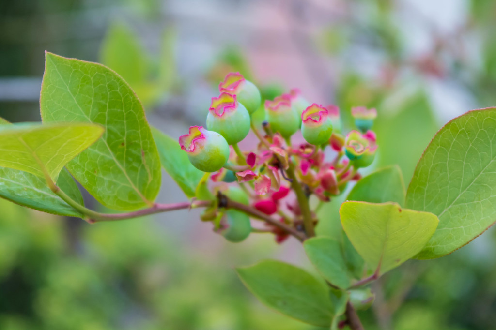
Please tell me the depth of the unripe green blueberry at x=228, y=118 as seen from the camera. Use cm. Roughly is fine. 12 centimeters.
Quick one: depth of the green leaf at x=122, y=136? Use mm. 126 millimeters.
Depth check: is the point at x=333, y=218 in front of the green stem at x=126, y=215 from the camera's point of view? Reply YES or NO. NO.
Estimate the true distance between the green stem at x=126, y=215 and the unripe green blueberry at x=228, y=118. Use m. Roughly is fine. It's about 0.03 meters.
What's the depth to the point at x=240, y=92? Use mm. 125 millimeters from the camera.
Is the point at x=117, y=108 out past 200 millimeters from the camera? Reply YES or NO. NO.
